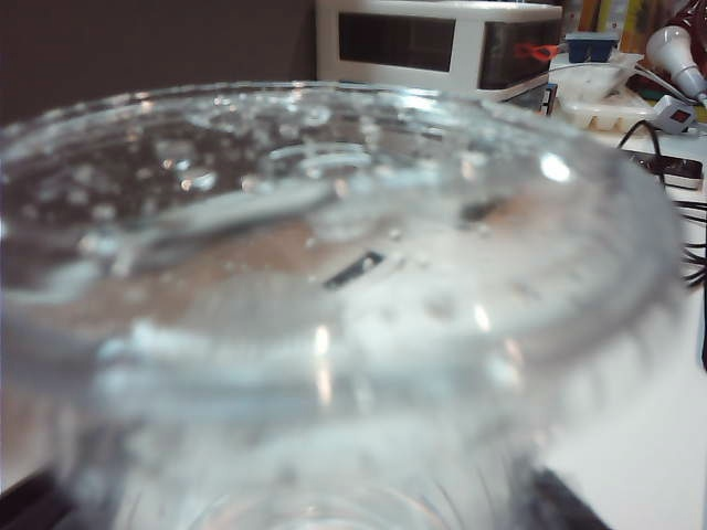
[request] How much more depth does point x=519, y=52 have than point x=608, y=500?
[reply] 16.4 centimeters
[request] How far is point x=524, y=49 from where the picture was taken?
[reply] 36.0 centimeters
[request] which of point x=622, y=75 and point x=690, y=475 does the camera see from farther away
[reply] Point x=622, y=75
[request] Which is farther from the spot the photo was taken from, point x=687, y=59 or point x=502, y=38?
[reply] Point x=687, y=59
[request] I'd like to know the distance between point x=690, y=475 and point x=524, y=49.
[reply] 28.7 centimeters
